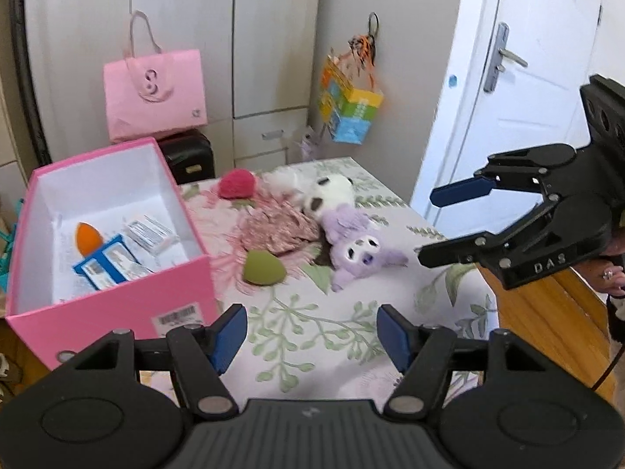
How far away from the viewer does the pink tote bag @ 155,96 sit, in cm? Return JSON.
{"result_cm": 85.3}
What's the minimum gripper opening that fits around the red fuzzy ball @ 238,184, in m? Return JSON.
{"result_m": 0.060}
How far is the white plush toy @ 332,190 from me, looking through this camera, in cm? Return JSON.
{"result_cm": 45.1}
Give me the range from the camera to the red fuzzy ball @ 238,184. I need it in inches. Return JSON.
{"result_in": 20.2}
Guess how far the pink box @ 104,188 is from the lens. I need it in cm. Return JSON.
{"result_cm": 44.1}
